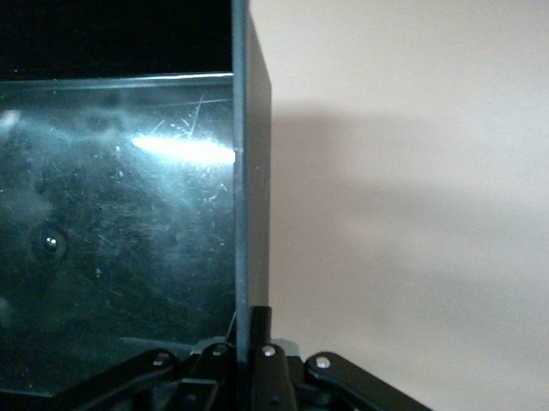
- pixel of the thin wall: x=250, y=197
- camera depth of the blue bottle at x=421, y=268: Can't see any blue bottle
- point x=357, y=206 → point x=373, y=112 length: 8.6 cm
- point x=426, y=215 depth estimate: 29.5 cm
